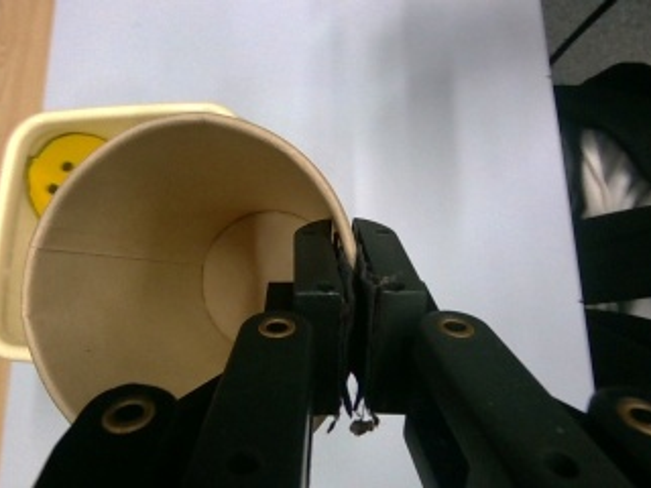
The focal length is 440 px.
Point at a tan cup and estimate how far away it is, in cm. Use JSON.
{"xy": [173, 216], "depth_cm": 16.7}
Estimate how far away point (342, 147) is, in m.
0.406
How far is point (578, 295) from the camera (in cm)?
35.3
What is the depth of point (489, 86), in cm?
39.8
